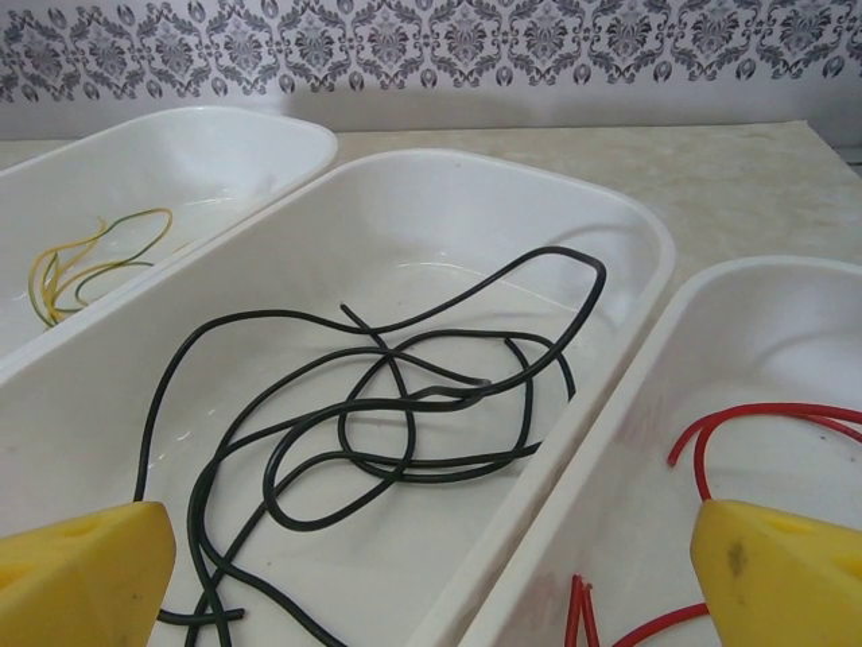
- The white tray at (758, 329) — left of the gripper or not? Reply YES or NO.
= NO
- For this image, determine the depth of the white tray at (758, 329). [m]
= 0.199
